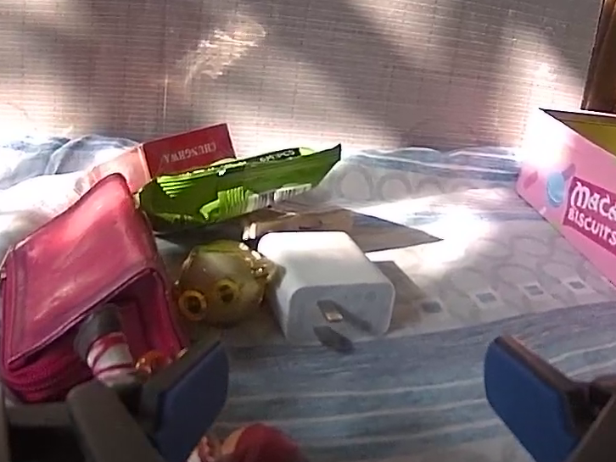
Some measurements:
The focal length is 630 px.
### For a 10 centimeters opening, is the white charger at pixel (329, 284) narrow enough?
yes

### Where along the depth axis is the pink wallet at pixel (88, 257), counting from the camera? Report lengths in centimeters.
22 centimeters

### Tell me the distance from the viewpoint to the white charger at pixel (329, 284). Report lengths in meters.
0.26 meters

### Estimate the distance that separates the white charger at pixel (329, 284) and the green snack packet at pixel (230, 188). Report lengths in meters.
0.06 meters

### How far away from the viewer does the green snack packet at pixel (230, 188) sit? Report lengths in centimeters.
27 centimeters

